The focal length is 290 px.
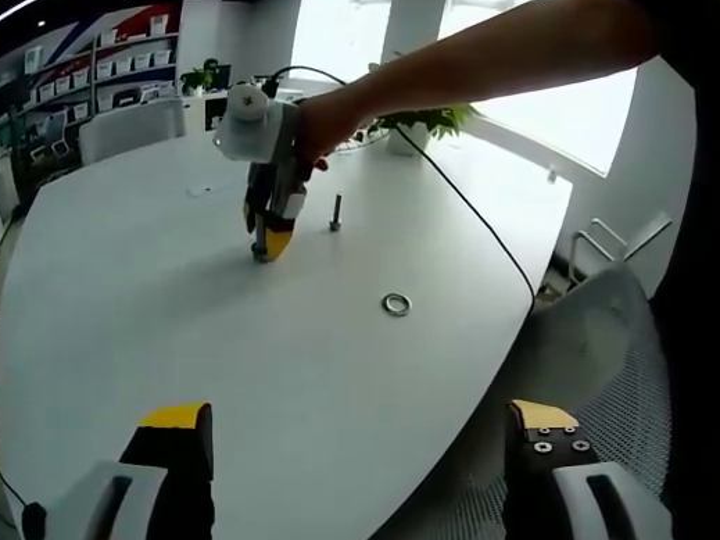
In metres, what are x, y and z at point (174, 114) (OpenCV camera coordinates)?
(-0.686, -0.590, 0.825)

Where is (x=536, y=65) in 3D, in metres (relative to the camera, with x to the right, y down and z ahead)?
(0.169, -0.196, 0.193)

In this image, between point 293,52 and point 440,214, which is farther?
point 293,52

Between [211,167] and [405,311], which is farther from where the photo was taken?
[211,167]

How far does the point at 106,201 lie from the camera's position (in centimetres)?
44.6

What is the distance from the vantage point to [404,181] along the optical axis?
0.705m

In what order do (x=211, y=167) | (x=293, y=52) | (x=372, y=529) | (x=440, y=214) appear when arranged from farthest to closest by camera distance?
1. (x=293, y=52)
2. (x=211, y=167)
3. (x=440, y=214)
4. (x=372, y=529)

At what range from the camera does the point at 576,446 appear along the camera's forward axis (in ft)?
0.207

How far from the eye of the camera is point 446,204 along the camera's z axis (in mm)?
626

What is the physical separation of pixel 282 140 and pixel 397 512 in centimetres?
32.9

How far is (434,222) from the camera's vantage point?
535mm

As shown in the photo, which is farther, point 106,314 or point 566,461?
point 106,314

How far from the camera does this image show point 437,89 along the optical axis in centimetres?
23.6

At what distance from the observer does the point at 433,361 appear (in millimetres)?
281

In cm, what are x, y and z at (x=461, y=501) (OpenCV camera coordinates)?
(8.2, 18.0, 16.7)

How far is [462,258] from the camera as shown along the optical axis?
451 mm

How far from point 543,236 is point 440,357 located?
0.508m

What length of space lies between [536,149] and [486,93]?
2390 mm

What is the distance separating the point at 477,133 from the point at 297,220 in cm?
244.8

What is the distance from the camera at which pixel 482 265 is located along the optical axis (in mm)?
443

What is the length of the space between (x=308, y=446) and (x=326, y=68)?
3.938m

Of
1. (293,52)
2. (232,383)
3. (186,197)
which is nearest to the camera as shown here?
(232,383)

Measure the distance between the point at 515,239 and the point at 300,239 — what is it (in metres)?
0.432
